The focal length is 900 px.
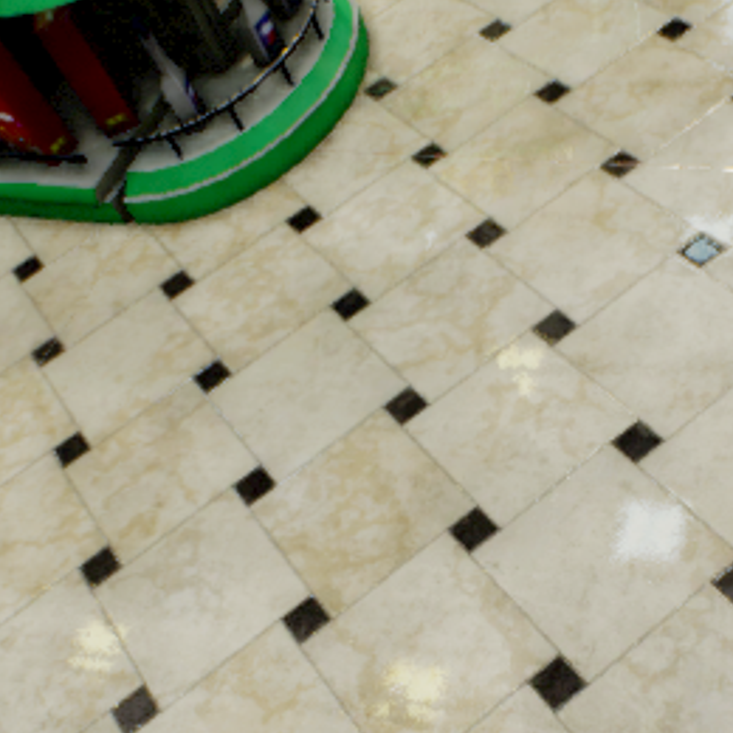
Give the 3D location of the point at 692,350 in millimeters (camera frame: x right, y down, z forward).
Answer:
(812, -37, 2190)

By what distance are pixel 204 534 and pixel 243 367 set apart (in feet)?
1.79

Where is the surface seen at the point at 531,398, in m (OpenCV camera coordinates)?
(0.42, 0.09, 2.27)

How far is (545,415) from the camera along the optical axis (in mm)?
2222

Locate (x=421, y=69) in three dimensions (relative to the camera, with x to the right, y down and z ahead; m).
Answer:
(0.22, -0.98, 3.35)

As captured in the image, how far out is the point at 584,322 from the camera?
2.37 metres

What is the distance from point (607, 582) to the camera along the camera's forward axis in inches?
73.6

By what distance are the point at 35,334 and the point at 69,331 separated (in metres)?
0.12

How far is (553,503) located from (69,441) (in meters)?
1.45

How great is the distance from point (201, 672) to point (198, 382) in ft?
3.00

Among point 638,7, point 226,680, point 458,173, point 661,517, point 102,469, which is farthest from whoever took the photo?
point 638,7

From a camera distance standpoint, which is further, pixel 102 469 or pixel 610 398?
pixel 102 469

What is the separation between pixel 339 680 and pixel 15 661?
2.87 feet

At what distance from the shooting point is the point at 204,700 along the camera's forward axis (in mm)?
2046

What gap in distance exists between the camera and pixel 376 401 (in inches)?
96.5

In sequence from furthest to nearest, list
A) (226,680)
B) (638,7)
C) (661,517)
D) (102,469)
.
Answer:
(638,7) > (102,469) > (226,680) > (661,517)

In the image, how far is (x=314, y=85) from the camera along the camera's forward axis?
10.7 ft

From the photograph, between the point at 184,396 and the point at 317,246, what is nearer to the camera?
the point at 184,396

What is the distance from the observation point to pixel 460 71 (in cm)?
327

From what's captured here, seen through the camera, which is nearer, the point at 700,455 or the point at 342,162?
the point at 700,455

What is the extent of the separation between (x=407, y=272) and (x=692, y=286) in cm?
82

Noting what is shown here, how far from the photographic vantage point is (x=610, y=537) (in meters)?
1.94

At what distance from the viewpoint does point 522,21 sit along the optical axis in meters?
3.34
